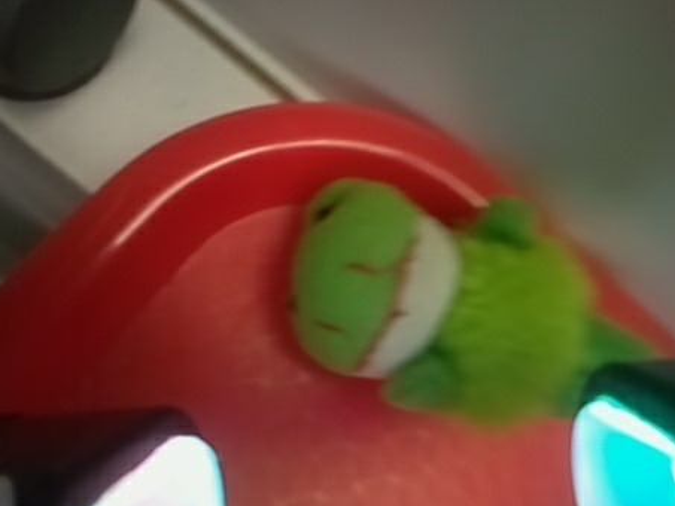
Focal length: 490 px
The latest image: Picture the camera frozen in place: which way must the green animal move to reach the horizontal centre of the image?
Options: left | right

left

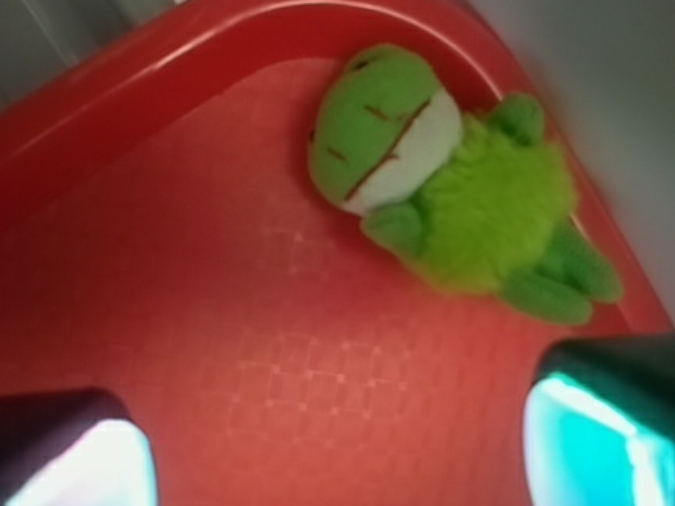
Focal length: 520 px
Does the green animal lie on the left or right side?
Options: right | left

right

